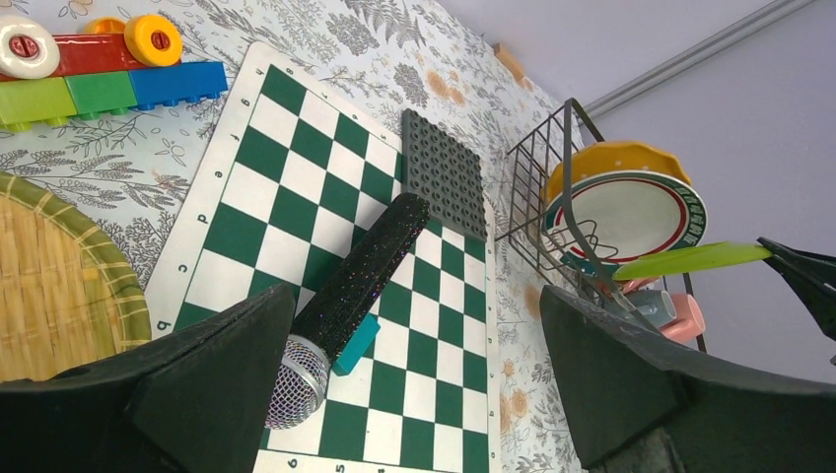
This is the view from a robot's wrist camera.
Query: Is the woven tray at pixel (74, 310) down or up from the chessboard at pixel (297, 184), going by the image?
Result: Down
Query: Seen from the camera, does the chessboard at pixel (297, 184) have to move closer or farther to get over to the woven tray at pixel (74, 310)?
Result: Closer
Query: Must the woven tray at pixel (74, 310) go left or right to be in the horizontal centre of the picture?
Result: Right
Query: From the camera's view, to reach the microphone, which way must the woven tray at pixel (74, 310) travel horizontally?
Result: Right
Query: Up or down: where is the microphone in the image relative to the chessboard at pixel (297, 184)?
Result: Down
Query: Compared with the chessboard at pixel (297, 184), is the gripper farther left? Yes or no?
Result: No
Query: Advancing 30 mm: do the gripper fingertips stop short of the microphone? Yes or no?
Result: Yes
